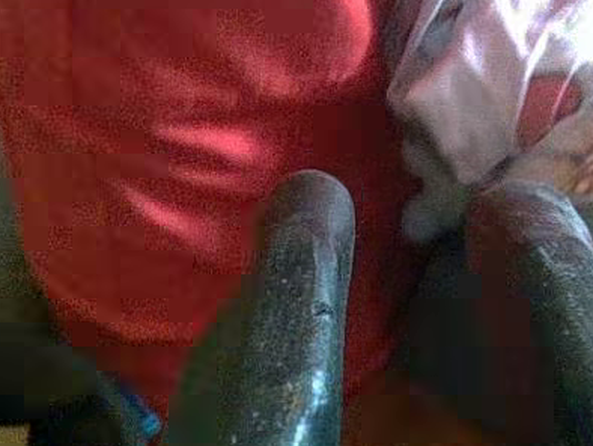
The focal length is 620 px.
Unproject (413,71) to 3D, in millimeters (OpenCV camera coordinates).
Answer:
(87, -114, 442)

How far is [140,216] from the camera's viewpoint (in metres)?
0.385

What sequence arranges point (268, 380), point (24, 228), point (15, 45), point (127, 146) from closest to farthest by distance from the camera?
1. point (268, 380)
2. point (15, 45)
3. point (127, 146)
4. point (24, 228)

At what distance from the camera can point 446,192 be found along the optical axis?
489mm

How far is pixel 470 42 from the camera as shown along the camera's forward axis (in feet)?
1.381

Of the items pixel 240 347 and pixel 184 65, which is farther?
pixel 184 65

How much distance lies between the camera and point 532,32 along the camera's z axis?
16.80 inches

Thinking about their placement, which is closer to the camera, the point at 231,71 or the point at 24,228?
the point at 231,71

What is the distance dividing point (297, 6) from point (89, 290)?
242 mm

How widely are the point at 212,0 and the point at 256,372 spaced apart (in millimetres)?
261

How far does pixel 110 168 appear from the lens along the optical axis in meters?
0.352

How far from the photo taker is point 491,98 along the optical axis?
420 millimetres

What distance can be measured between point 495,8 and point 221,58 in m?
0.233

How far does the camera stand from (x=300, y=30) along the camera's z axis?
1.115 ft

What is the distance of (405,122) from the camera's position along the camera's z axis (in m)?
0.431

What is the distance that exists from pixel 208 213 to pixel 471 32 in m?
0.230

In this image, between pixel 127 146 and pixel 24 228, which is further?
pixel 24 228

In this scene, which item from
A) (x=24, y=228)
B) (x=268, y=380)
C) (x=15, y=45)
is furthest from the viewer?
(x=24, y=228)

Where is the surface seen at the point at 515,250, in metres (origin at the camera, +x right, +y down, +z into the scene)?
(0.028, 0.004, 0.074)

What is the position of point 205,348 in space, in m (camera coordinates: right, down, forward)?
(-0.010, 0.013, 0.067)

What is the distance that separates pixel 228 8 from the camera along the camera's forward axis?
0.971ft

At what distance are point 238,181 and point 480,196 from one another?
32.0 cm

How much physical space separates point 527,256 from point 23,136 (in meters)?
0.322
